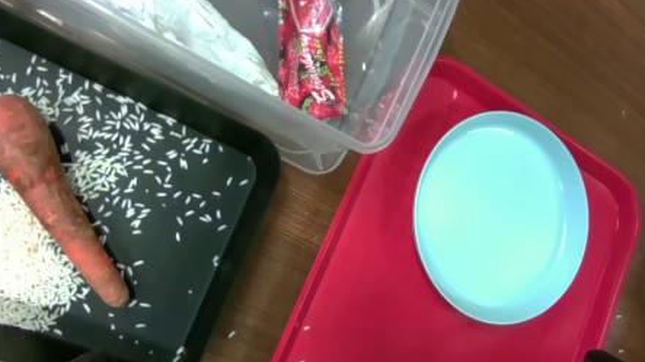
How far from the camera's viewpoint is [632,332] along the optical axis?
1.521 ft

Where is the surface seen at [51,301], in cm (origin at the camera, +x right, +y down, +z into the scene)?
(-17.6, 7.9, 31.3)

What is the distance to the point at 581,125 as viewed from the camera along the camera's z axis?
46.3 centimetres

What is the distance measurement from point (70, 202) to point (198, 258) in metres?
0.089

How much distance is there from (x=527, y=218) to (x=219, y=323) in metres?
0.288

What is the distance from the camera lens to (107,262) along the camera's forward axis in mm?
311

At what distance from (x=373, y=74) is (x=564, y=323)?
0.300m

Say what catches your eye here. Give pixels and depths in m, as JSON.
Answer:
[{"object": "carrot", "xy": [51, 194], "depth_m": 0.296}, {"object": "red wrapper", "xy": [305, 45], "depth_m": 0.361}]

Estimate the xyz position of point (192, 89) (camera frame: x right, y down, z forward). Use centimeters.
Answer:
(-8.5, -6.0, 32.0)

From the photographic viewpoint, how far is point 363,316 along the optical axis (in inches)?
14.77

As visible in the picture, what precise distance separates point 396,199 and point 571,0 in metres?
0.287

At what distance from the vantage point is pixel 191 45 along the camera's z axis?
34.1 cm

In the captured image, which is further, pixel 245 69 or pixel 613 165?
pixel 613 165

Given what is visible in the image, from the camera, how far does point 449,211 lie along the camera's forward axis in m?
0.404

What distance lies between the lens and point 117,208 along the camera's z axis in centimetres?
32.9

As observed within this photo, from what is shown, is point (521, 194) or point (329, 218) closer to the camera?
point (329, 218)

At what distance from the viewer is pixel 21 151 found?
0.288m

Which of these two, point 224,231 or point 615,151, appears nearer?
point 224,231
